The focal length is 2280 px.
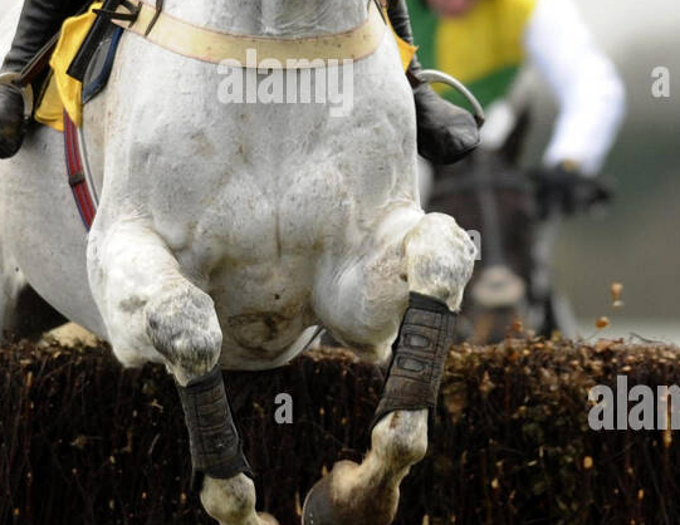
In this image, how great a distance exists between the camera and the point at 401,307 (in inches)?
222

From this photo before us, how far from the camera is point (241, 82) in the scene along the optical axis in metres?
5.73

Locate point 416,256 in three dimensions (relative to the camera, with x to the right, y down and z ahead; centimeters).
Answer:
(19, -1, 555)

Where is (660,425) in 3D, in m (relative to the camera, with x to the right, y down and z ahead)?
(0.93, 0.47, 6.69)

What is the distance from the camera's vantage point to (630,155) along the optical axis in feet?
115

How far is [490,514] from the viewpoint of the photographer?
6.71m

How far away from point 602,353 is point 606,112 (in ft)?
11.1

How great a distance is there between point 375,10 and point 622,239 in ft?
94.8

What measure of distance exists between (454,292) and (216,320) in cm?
58

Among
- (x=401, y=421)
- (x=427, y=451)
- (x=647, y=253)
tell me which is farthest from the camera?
(x=647, y=253)

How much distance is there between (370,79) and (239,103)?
35cm

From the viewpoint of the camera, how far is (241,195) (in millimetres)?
5706

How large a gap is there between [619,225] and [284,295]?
29283 millimetres

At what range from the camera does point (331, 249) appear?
18.9 ft

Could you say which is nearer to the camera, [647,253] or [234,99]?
[234,99]

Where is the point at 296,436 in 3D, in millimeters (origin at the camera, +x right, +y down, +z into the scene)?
(-128, 505, 6671)

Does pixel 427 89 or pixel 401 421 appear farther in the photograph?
pixel 427 89

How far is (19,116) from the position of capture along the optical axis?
6.63m

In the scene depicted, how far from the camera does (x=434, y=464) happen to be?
6.67 meters

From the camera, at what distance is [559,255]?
3438cm

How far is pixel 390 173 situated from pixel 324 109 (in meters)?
0.24

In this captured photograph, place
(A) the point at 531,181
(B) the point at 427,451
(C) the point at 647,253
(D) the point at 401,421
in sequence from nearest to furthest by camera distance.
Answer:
(D) the point at 401,421 < (B) the point at 427,451 < (A) the point at 531,181 < (C) the point at 647,253
